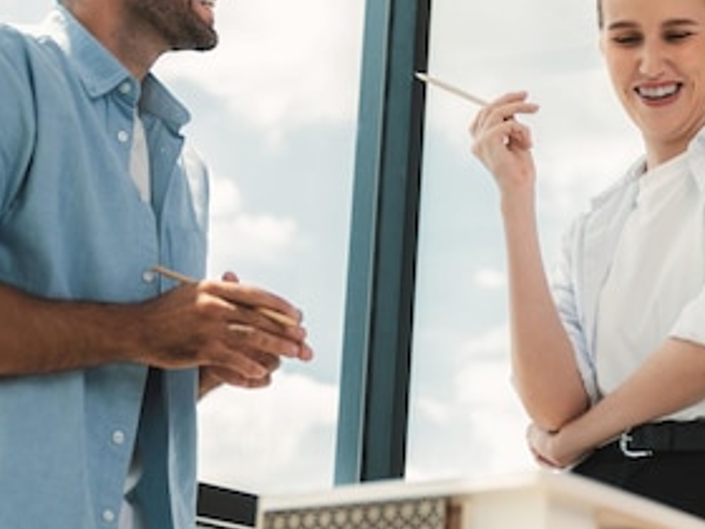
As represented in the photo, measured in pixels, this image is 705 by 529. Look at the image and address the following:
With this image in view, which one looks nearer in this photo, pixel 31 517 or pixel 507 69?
pixel 31 517

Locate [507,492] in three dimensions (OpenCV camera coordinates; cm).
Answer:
(9, 13, 114)

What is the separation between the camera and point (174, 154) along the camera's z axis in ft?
6.48

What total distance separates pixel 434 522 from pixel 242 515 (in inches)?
61.0

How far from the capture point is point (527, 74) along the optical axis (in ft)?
11.3

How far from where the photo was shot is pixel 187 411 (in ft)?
6.27

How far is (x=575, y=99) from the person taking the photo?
3590 mm

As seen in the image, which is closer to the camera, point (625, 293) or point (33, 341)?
point (33, 341)

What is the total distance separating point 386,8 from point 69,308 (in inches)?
59.4

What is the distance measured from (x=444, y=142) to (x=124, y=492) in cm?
148

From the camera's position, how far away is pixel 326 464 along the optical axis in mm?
2918

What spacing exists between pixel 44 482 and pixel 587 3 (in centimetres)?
223

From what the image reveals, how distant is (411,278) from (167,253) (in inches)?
44.3

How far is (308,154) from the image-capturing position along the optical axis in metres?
2.90

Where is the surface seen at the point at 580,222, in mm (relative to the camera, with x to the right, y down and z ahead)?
(253, -46, 2146)

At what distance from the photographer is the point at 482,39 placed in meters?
3.35

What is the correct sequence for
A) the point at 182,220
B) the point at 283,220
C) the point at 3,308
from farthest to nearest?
the point at 283,220 > the point at 182,220 > the point at 3,308

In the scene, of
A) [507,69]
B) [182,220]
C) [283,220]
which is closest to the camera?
[182,220]

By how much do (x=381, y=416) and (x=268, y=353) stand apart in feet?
3.97

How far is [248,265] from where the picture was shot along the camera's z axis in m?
2.74

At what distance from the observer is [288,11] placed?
9.45 feet

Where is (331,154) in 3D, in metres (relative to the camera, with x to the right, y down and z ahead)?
(-0.03, -0.17, 2.96)

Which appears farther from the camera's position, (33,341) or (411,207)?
(411,207)
